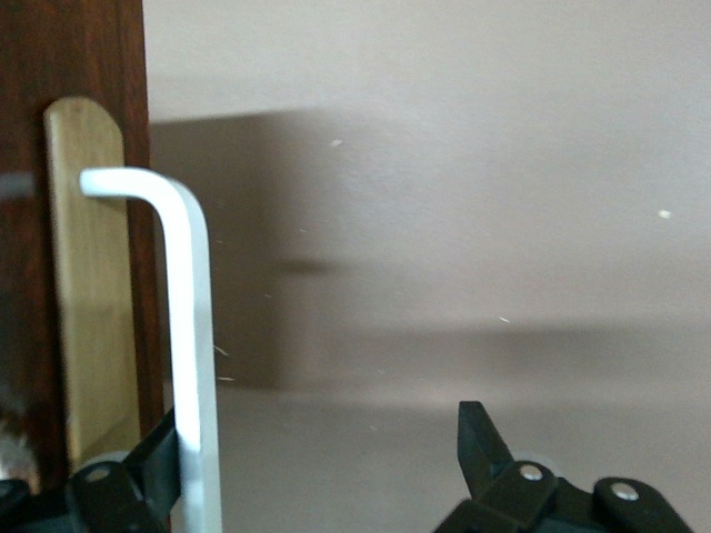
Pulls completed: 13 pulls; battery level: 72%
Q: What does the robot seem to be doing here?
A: It seems to be reaching for a handle, perhaps to open a door or drawer.
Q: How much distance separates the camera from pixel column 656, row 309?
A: 232 mm from the camera.
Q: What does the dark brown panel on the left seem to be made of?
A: Dark wood, or something wood-look
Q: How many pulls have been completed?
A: 13 pulls have been completed.
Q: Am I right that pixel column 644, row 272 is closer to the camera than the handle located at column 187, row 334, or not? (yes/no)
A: no
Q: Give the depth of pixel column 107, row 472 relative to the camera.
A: Roughly 106 mm.
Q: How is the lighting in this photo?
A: The light is uneven, with soft shadows falling across the pale surface.
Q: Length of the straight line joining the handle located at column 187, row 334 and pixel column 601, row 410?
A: Around 230 mm, point to point.
